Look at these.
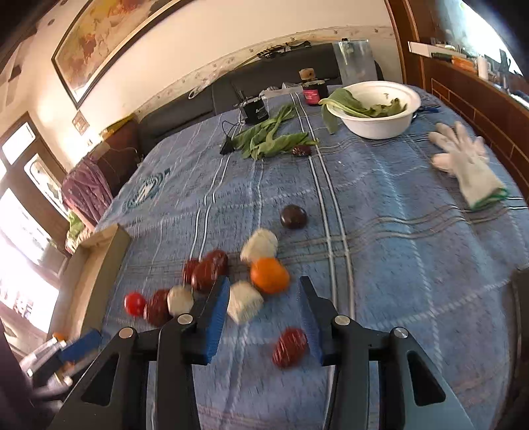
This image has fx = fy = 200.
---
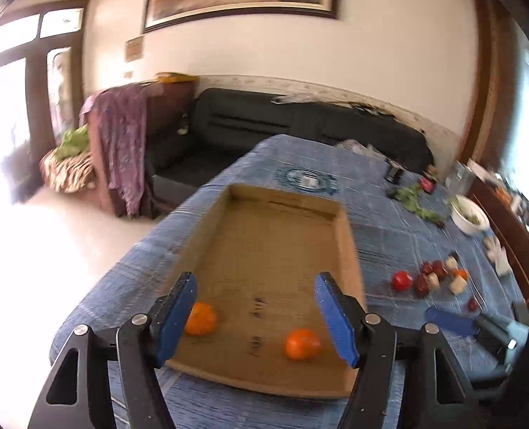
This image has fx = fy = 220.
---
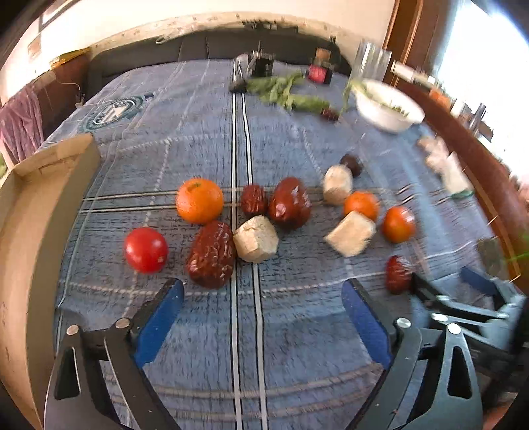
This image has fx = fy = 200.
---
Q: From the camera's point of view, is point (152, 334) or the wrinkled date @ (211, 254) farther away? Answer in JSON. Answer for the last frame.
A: {"estimate": "wrinkled date @ (211, 254)"}
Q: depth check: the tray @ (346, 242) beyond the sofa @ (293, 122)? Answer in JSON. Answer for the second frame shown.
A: {"estimate": false}
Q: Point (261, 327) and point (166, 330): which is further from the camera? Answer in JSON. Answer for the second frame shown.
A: {"estimate": "point (261, 327)"}
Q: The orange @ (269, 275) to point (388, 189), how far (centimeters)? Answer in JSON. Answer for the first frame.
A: {"estimate_cm": 14.9}
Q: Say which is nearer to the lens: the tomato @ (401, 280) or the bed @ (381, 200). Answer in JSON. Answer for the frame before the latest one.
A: {"estimate": "tomato"}
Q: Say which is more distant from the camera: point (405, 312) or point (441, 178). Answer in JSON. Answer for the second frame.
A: {"estimate": "point (441, 178)"}
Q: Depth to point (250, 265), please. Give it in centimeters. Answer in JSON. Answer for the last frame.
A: {"estimate_cm": 13.6}
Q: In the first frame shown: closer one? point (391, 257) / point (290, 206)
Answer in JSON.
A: {"estimate": "point (391, 257)"}
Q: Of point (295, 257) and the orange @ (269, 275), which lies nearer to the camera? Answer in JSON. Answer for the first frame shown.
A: {"estimate": "orange @ (269, 275)"}
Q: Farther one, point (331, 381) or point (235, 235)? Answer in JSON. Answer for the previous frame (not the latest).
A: {"estimate": "point (235, 235)"}
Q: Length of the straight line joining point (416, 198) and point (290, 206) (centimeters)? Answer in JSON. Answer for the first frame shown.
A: {"estimate_cm": 13.6}
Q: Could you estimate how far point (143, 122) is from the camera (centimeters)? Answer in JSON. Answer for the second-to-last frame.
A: {"estimate_cm": 113.5}
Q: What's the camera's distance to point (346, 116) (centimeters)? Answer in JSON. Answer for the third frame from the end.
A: {"estimate_cm": 22.3}
